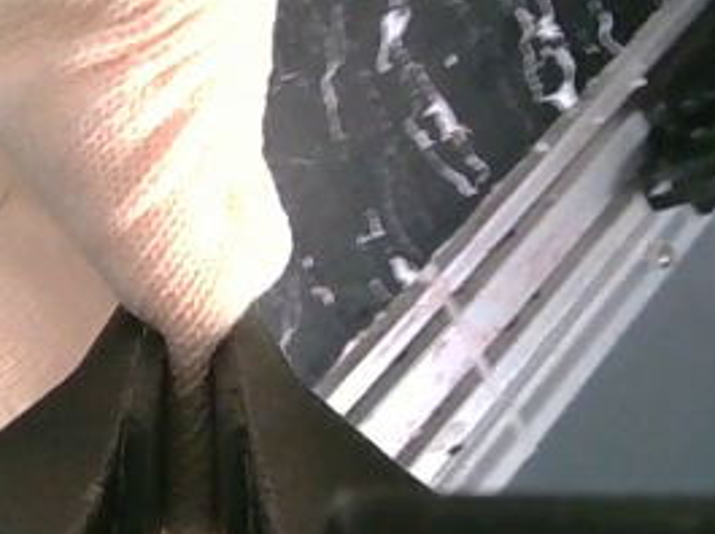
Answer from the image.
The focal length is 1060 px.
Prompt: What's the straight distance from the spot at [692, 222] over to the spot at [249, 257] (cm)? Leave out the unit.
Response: 39.9

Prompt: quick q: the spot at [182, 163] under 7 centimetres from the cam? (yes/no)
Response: no

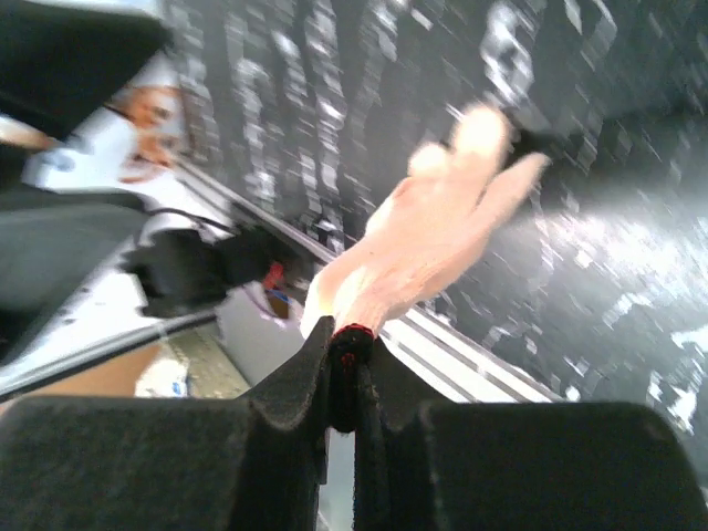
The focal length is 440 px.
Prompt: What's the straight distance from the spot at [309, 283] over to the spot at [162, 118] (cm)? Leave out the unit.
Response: 42.5

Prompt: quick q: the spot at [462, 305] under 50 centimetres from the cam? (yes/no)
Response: yes

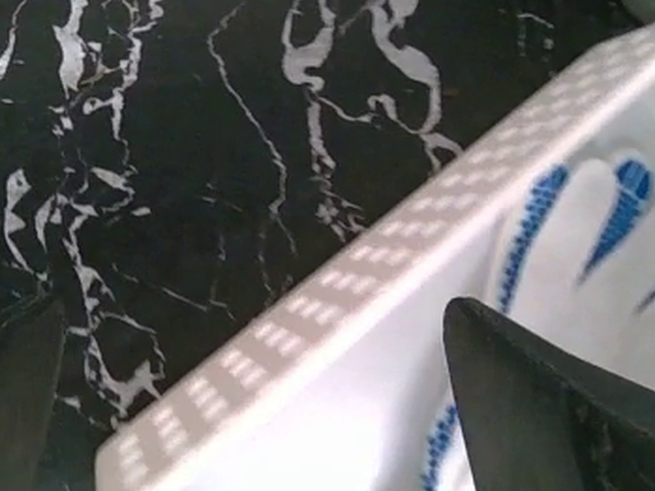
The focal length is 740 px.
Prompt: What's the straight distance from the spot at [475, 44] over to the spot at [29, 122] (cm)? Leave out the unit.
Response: 18.1

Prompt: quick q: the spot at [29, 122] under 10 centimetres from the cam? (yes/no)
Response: no

